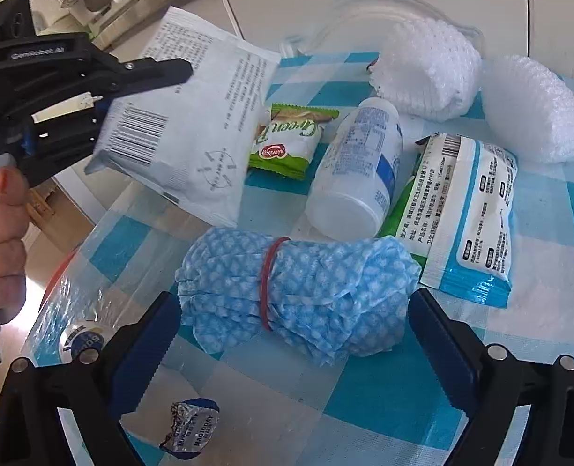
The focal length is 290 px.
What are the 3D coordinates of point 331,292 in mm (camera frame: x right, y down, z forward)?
(16, 22, 104)

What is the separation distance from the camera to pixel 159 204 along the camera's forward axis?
0.751ft

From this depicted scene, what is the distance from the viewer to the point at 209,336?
130mm

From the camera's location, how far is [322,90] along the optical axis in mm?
270

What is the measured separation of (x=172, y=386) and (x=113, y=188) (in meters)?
0.752

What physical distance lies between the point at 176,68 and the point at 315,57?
27.3 cm

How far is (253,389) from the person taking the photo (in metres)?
0.118

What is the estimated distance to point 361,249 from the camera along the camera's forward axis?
0.108m

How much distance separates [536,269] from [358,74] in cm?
26.3

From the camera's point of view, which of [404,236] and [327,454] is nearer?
[327,454]

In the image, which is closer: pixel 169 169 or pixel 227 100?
pixel 169 169

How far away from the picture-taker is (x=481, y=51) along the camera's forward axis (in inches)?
9.33

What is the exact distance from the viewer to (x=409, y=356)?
0.107 m

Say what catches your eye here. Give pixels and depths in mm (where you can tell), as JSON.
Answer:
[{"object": "red rubber band", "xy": [265, 277]}, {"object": "bundled cloth", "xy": [295, 292], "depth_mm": 110}, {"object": "pouch", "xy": [197, 114], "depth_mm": 148}, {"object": "snack packet", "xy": [291, 143], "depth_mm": 188}]

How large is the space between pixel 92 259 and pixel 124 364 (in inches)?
7.66

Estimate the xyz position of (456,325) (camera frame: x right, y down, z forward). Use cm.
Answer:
(5.5, 3.1, 7.9)

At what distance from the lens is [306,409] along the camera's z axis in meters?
0.107

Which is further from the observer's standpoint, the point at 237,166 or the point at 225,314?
the point at 237,166
